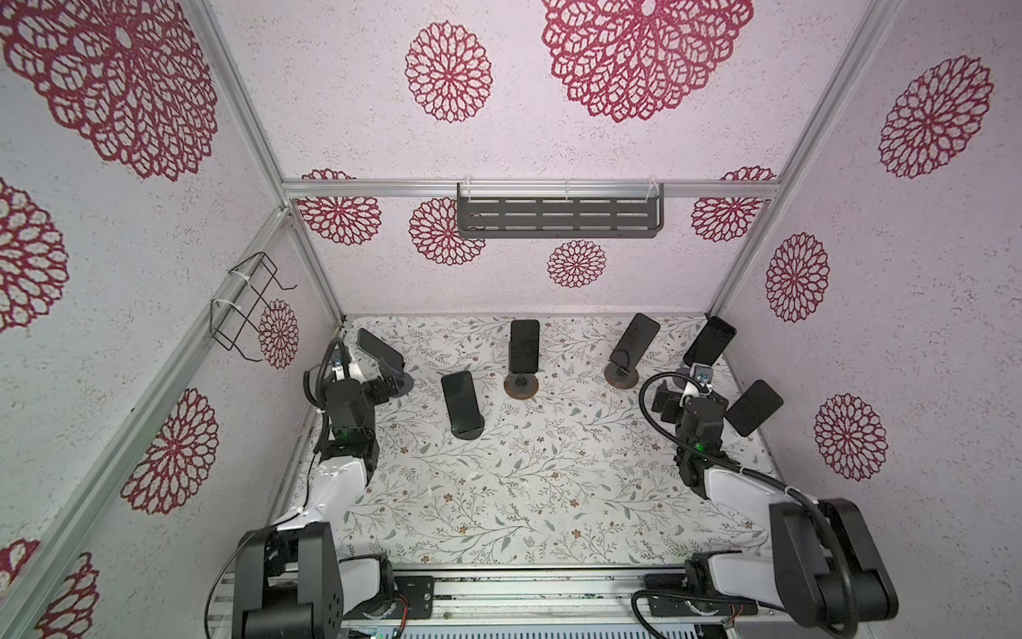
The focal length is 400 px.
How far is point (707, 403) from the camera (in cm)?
70.6
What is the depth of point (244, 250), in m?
0.845
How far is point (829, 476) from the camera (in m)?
0.845
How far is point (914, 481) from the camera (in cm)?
66.9
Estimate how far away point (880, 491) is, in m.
0.731
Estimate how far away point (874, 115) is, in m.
0.736
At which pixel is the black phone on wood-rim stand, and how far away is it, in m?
(631, 347), 1.023 m
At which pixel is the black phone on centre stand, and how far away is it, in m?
(523, 352), 0.998 m
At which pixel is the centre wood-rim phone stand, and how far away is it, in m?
(519, 386), 1.063 m
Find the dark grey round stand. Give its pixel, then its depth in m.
(469, 427), 0.933 m
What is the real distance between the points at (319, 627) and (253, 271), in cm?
69.6
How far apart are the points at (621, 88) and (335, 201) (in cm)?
70.6
